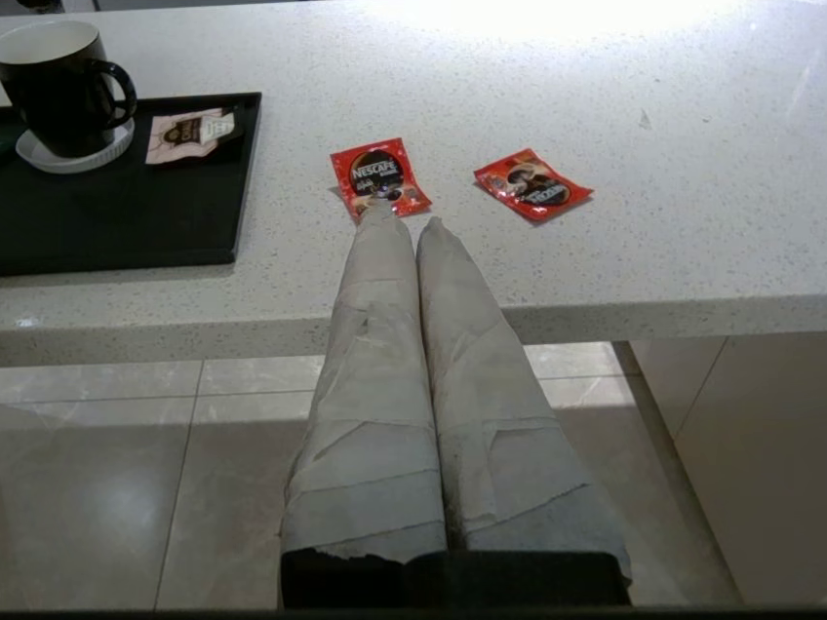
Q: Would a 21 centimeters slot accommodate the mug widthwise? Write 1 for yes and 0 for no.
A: 1
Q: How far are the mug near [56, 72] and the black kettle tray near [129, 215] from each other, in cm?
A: Roughly 13.0 centimeters
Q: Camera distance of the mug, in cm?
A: Roughly 50.5 centimeters
